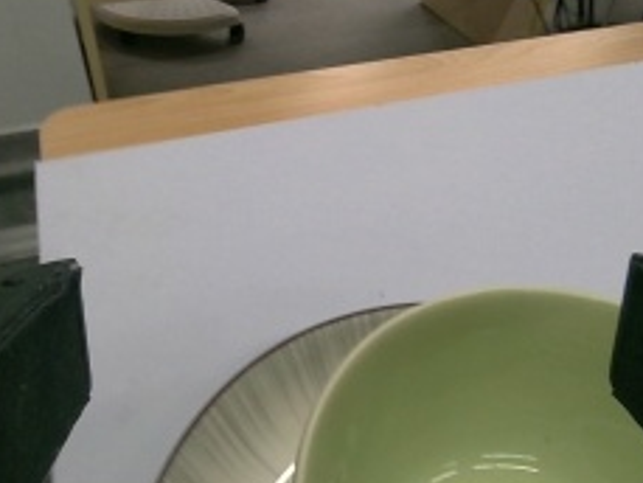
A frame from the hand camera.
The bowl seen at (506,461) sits 182mm from the camera.
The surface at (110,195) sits 300mm from the camera.
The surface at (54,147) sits 366mm from the camera.
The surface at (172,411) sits 211mm from the camera.
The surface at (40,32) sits 1153mm from the camera.
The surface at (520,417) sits 176mm from the camera.
